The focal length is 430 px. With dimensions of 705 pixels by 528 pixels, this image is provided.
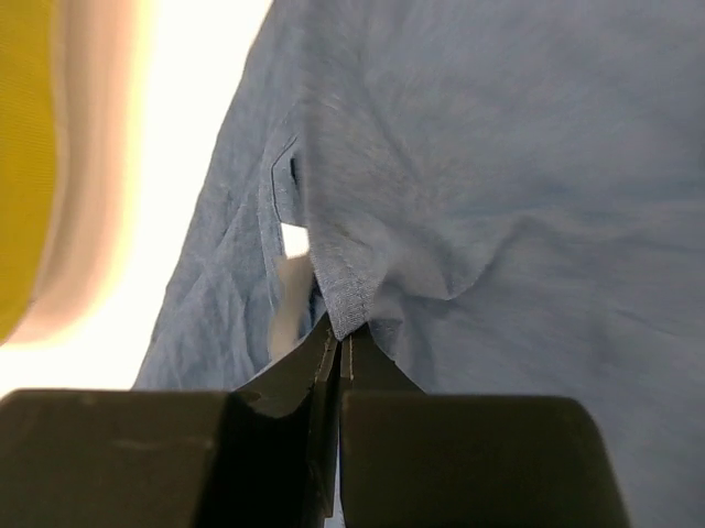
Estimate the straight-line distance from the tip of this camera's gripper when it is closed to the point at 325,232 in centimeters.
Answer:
4.3

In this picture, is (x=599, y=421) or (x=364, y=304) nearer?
(x=364, y=304)

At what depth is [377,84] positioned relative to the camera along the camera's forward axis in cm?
20.4

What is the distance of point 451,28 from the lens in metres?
0.197

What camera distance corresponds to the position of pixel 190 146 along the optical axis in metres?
0.222

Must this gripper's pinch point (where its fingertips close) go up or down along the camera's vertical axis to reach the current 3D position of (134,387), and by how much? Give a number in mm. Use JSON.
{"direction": "down", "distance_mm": 53}

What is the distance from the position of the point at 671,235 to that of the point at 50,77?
295 millimetres

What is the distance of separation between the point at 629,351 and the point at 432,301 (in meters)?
0.104

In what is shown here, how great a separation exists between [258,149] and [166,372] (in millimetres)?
128

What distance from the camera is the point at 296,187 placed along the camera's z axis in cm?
19.8

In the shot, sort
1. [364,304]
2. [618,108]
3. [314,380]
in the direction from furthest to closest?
[618,108], [364,304], [314,380]

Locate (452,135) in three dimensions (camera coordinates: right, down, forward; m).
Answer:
(0.043, -0.060, 0.206)

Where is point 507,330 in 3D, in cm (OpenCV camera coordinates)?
(7.4, 3.6, 22.0)

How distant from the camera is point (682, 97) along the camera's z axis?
0.631ft

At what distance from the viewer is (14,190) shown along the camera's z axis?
187 mm

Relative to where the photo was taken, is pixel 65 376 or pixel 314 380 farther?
pixel 65 376

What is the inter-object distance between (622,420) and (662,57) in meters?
0.177

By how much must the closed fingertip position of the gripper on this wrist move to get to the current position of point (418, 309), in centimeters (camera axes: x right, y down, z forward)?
(3.4, 0.5, 6.8)

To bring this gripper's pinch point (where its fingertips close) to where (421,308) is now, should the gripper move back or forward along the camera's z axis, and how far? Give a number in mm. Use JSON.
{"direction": "forward", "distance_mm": 68}

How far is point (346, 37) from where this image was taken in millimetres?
200

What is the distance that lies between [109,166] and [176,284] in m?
0.072

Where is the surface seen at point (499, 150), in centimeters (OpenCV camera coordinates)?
(6.5, -5.3, 20.5)

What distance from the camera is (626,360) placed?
8.58 inches

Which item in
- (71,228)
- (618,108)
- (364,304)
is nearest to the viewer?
(364,304)

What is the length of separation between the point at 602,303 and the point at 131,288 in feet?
0.818

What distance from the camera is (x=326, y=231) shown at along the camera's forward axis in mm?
179
